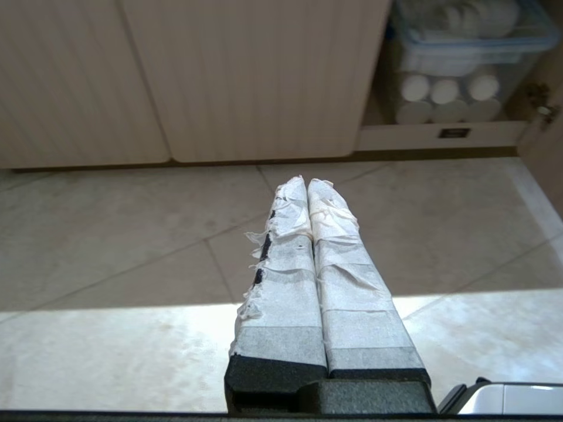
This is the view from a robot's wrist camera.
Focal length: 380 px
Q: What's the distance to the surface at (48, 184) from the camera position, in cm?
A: Approximately 91.5 cm
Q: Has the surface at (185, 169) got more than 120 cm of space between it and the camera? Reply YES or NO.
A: NO
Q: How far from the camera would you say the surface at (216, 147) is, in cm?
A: Approximately 86.1 cm
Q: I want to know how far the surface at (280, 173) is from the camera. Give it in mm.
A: Approximately 947 mm
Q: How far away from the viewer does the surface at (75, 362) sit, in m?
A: Approximately 0.693 m
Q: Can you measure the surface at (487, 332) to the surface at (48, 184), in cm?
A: Approximately 102.8 cm
